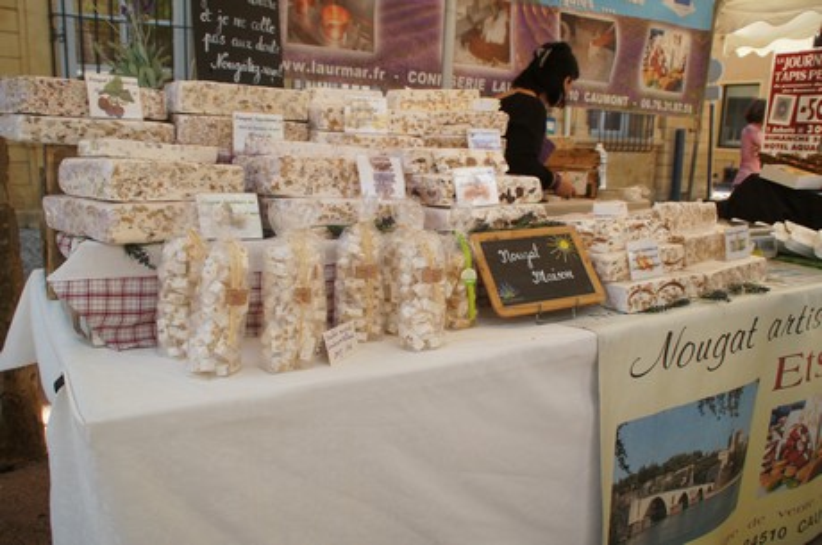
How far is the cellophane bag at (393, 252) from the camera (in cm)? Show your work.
Endpoints: (419, 202), (385, 330)
Real size ≈ 26.7 cm
Size in the image = √((419 - 385)² + (330 - 202)²) = 132 px
Focal length ≈ 620 px
Distance = focal length × real size / size in the image = 620 × 26.7 / 132 = 125.4 cm
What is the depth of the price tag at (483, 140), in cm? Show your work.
Endpoints: (466, 138), (503, 140)
Real size ≈ 12.5 cm
Size in the image = √((503 - 466)² + (140 - 138)²) = 37 px
Distance = focal length × real size / size in the image = 620 × 12.5 / 37 = 209.5 cm
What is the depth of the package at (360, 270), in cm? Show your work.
Endpoints: (361, 199), (364, 341)
Real size ≈ 30.0 cm
Size in the image = √((364 - 361)² + (341 - 199)²) = 142 px
Distance = focal length × real size / size in the image = 620 × 30.0 / 142 = 131.0 cm
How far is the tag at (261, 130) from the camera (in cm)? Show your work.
Endpoints: (231, 132), (284, 132)
Real size ≈ 12.7 cm
Size in the image = 284 - 231 = 53 px
Distance = focal length × real size / size in the image = 620 × 12.7 / 53 = 148.6 cm
